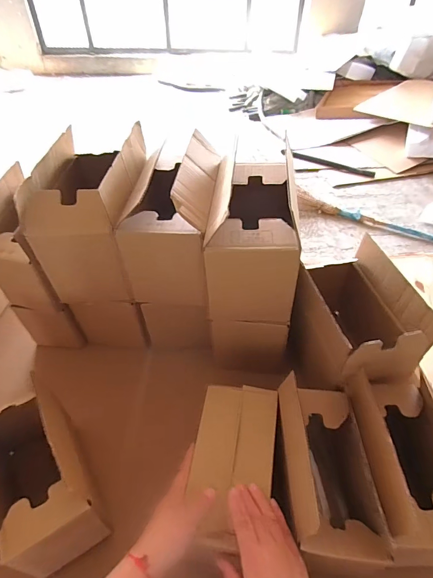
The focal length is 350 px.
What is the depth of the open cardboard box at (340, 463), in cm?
47.6
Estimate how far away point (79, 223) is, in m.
0.546
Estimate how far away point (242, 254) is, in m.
0.516
